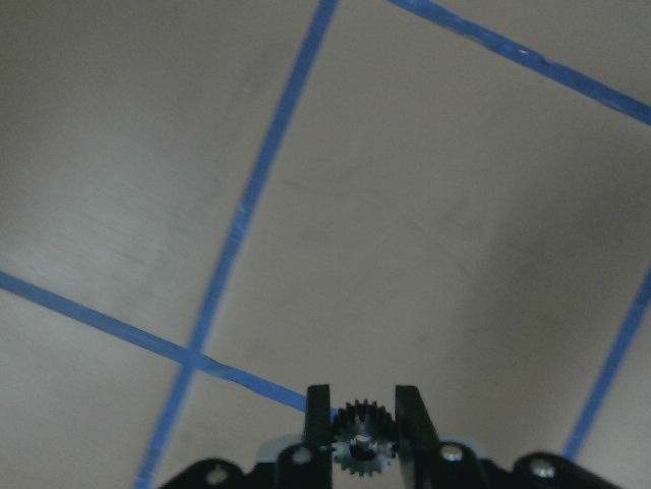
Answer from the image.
What's the camera depth reading for the spot at pixel (267, 387)?
A) 49.2 cm
B) 28.8 cm
Answer:
B
Distance from camera to the spot at pixel (536, 392): does it exceed 20 cm?
A) No
B) Yes
Answer:
B
How far into the scene is the spot at pixel (480, 170), counting from the camera?
A) 13.5 cm
B) 27.4 cm
Answer:
B
What's the range from the camera to the spot at pixel (3, 83)?
A) 240.5 cm
B) 26.4 cm
C) 55.2 cm
D) 115.2 cm
Answer:
B
From this vantage point, how far off is the spot at pixel (487, 200)?
A) 27.6 cm
B) 14.4 cm
Answer:
A
If you measured straight from the spot at pixel (267, 387) to the spot at pixel (480, 170) with a ruler, what would you get?
A) 18.2 cm
B) 37.6 cm
Answer:
A
The spot at pixel (251, 366) is how far from the camera?
A) 44.1 cm
B) 18.6 cm
C) 67.9 cm
D) 28.6 cm
Answer:
D
How far back from the lens is the spot at pixel (246, 207)?
A) 53.3 cm
B) 14.1 cm
C) 27.5 cm
D) 103.6 cm
Answer:
C
